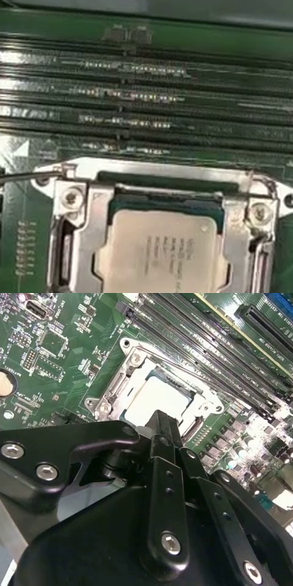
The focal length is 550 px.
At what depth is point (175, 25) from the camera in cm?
20.3

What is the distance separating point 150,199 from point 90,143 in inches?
1.22

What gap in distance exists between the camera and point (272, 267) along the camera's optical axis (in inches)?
8.36

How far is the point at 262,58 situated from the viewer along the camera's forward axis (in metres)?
0.203

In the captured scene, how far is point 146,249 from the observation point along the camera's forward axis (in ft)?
0.682

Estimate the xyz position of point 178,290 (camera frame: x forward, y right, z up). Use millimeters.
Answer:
(209, 12, -54)

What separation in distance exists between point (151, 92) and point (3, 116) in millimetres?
57

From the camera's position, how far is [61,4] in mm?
202

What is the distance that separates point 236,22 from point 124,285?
0.106 m

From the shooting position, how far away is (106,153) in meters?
0.211

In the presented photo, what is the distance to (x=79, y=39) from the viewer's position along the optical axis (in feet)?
0.671

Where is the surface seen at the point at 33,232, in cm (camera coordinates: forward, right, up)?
(21.6, -4.4, -3.3)

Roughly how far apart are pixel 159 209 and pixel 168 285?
0.029 m

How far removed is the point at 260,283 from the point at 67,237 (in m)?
0.075

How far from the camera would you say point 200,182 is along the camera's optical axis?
0.689 ft

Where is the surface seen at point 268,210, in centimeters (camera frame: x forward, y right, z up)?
(20.8, 4.6, -2.4)

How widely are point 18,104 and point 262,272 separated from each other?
112 mm

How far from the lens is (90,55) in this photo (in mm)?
205
